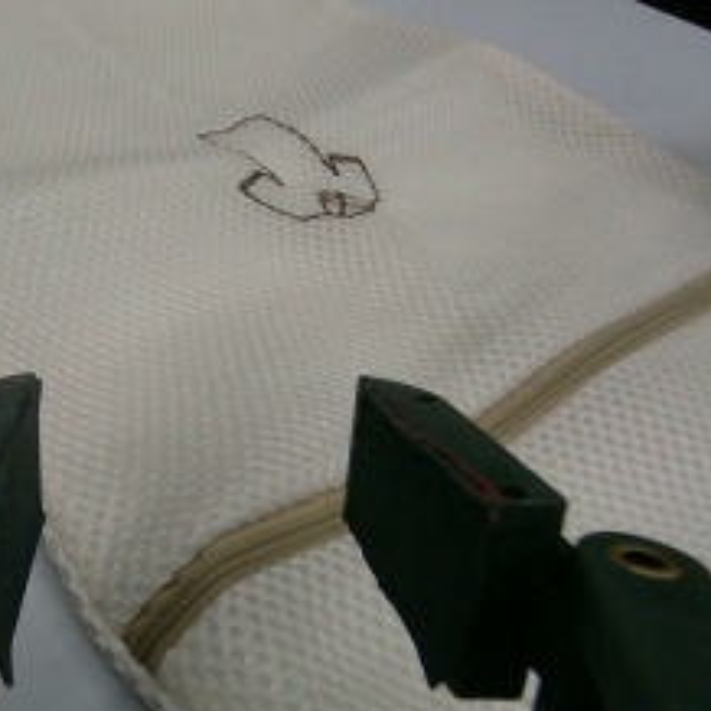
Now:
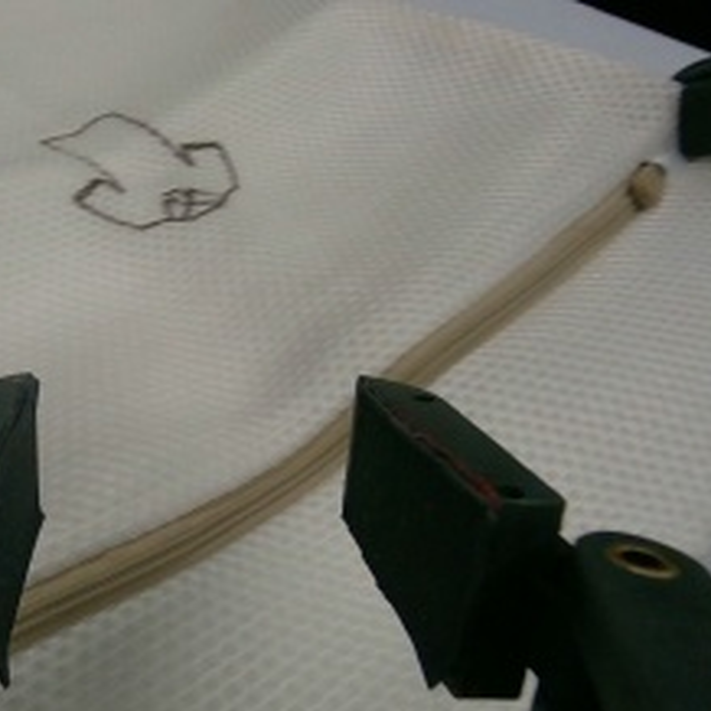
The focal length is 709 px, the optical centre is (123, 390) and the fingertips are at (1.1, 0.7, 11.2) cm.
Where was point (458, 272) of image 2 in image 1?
[595, 296]
